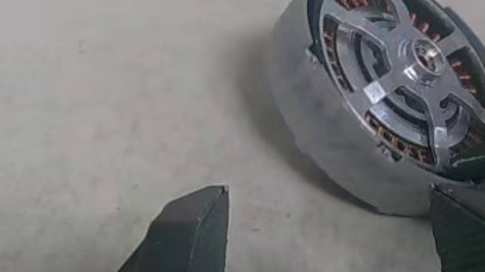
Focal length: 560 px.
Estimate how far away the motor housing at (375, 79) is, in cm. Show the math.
Physical size ≈ 7.0 cm
Opposite edges: (292, 2), (457, 156)
Apparent size = √((457 - 292)² + (156 - 2)²) = 226 px
Depth = focal length × physical size / apparent size = 560 × 7.0 / 226 = 17.3 cm
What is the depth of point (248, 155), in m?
0.163
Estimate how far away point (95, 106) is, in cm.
15.3
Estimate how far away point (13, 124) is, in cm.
13.9
